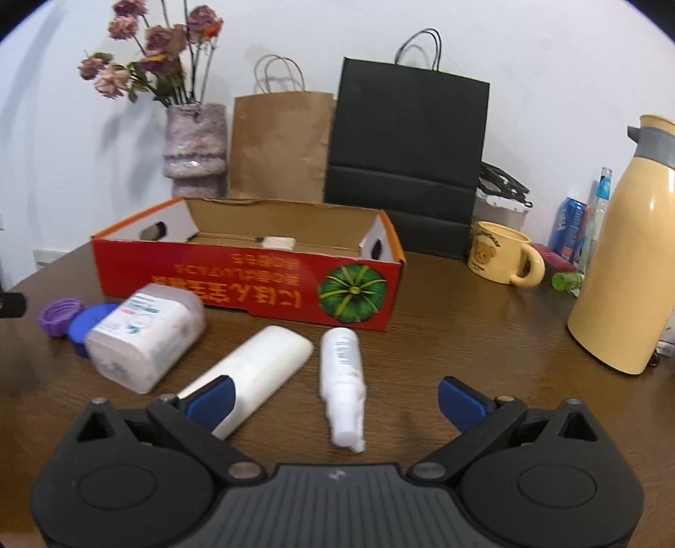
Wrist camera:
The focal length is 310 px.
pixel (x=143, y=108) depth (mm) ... 555
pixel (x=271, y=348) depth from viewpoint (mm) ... 226
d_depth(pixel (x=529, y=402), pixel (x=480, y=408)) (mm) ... 125
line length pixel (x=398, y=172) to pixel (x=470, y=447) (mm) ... 493
